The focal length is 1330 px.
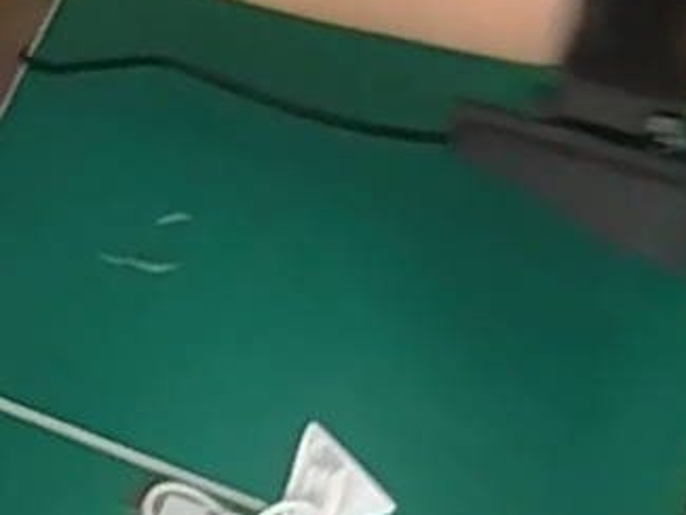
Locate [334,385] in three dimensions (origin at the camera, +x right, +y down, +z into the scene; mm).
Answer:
(-3, 47, 494)

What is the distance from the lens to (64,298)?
0.50 metres

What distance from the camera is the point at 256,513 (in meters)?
0.47

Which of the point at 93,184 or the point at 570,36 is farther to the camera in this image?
the point at 93,184

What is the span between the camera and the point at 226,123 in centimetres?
50.4

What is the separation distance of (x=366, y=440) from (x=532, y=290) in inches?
3.25

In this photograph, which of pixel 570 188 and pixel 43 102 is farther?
pixel 43 102

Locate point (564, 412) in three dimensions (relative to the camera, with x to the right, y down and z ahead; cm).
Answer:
(8.2, 5.7, 48.8)

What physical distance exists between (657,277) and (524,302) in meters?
0.05

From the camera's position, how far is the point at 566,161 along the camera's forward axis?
0.35 meters

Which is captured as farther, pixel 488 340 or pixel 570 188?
pixel 488 340

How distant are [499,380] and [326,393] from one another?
6.4cm

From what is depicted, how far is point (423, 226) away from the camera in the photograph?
494 mm

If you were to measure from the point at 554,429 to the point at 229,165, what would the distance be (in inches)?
6.16

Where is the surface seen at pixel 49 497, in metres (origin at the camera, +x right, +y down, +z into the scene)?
(-0.104, 0.085, 0.473)

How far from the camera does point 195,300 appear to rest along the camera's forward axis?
0.50m

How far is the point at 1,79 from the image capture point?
129.5 centimetres

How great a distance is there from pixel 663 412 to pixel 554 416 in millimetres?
40

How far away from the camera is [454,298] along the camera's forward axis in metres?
0.49

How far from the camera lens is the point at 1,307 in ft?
1.64

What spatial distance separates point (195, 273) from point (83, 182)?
0.06m
